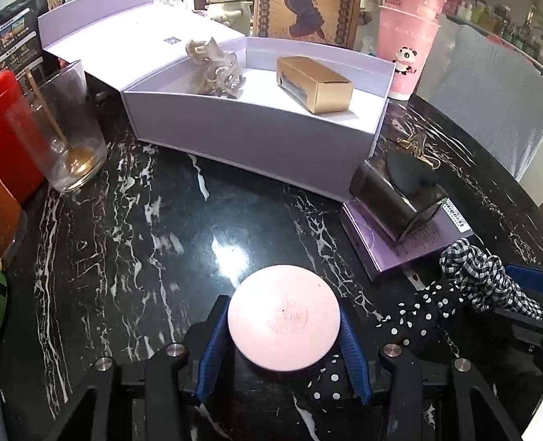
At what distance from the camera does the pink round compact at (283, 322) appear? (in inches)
The camera is 3.9 inches from the pink round compact at (283, 322).
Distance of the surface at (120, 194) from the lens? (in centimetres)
The surface at (120, 194) sits about 17.9 centimetres away.
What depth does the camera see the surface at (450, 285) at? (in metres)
Looks like 0.114 metres.
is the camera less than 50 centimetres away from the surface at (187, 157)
Yes.
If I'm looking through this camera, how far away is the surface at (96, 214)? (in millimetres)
Somewhere near 167 millimetres.
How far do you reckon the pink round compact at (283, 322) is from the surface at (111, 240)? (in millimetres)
Close to 134 millimetres.
